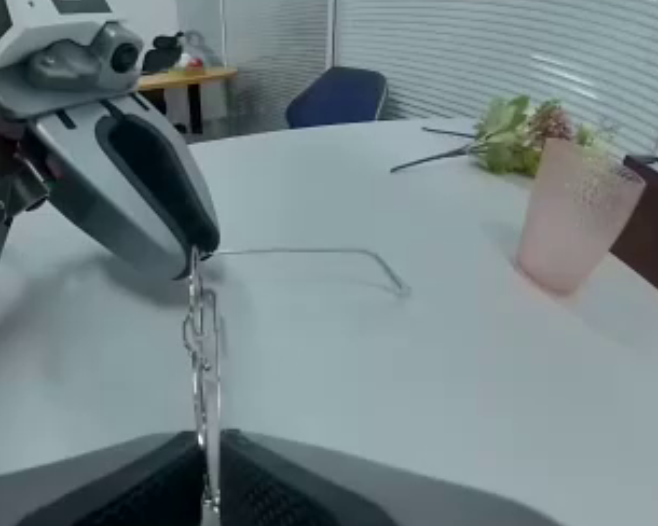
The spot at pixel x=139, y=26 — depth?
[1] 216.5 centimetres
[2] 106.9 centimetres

[1]

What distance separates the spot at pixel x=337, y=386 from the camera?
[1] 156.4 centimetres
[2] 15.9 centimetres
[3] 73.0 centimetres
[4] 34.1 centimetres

[2]

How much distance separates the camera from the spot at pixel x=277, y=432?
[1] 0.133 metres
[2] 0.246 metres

[1]

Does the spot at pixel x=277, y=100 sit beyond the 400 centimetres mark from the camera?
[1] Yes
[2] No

[2]

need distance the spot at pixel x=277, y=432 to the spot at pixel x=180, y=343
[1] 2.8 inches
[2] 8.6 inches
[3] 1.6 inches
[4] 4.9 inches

[1]

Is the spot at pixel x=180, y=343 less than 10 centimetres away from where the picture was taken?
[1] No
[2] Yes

[1]

